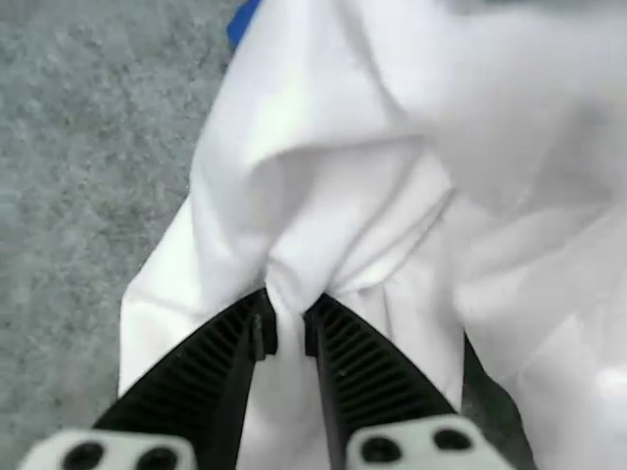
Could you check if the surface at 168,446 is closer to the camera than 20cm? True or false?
True.
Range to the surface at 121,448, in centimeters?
7cm.
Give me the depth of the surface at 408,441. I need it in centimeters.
7cm.
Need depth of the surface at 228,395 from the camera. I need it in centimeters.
9cm.
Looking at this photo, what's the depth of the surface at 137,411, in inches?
3in.
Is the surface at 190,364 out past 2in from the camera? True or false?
True.
